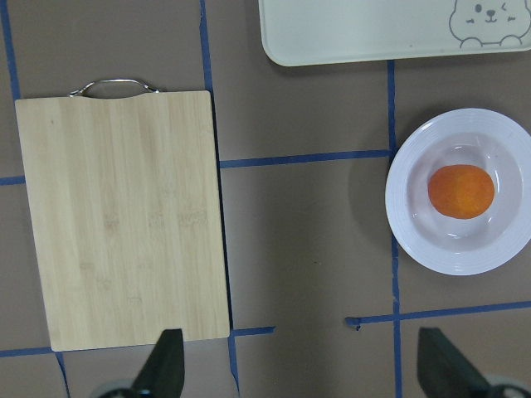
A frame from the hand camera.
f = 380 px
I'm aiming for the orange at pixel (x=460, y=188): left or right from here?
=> right
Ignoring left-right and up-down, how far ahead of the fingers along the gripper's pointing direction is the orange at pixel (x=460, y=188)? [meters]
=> approx. 0.317 m
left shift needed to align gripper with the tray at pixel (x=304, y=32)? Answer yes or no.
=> no
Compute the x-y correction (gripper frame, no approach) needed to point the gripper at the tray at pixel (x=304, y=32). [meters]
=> 0.032 m to the right, 0.234 m up
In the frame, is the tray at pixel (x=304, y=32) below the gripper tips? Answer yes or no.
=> no
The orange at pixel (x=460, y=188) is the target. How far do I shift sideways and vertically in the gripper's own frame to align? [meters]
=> 0.220 m to the right, 0.037 m up
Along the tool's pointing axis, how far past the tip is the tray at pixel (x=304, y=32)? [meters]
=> approx. 0.362 m
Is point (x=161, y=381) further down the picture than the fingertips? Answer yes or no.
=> yes
